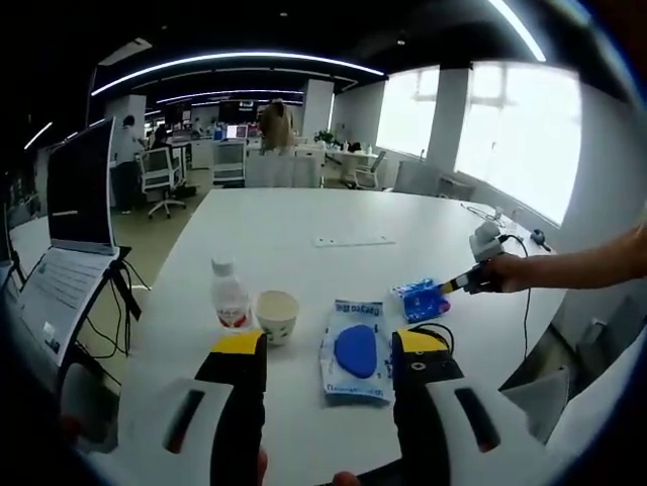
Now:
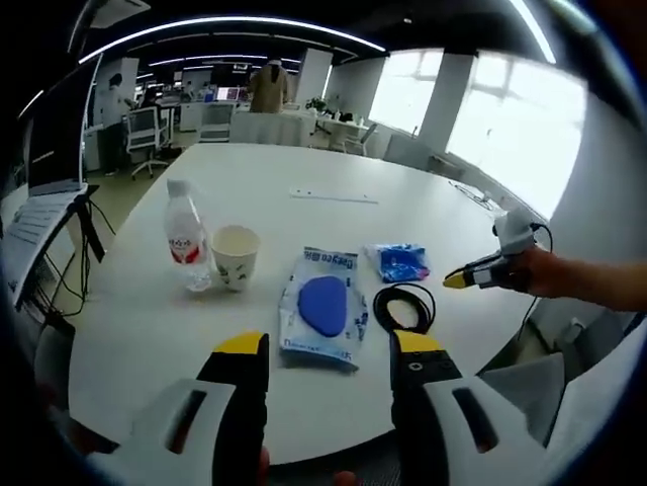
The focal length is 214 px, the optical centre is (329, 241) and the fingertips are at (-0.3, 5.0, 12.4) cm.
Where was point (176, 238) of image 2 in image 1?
[224, 309]
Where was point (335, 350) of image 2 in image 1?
[369, 389]
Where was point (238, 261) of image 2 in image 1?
[281, 324]
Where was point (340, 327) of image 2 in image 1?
[372, 369]
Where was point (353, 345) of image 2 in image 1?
[384, 383]
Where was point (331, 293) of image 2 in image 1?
[362, 340]
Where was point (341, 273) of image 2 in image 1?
[369, 321]
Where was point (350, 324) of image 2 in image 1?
[380, 365]
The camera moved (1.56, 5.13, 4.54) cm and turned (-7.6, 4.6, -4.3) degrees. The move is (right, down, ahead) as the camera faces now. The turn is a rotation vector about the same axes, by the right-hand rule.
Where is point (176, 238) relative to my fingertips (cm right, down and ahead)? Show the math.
Same point in image 1: (224, 309)
Lens distortion: too large to triangulate
Depth ≈ 21.2 cm
Right of the camera ≈ -18.7 cm
Down from the camera ≈ -0.4 cm
Offset = (right, down, depth) - fingertips = (-18.7, -0.4, 21.2) - (-0.3, 5.0, 12.4) = (-18.4, -5.4, 8.8) cm
Between the fingers? no
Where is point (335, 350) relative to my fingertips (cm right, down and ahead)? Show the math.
Same point in image 1: (369, 389)
Lens distortion: too large to triangulate
Depth ≈ 25.5 cm
Right of the camera ≈ 0.7 cm
Down from the camera ≈ 14.2 cm
Offset = (right, down, depth) - fingertips = (0.7, 14.2, 25.5) - (-0.3, 5.0, 12.4) = (1.0, 9.2, 13.1) cm
Between the fingers? no
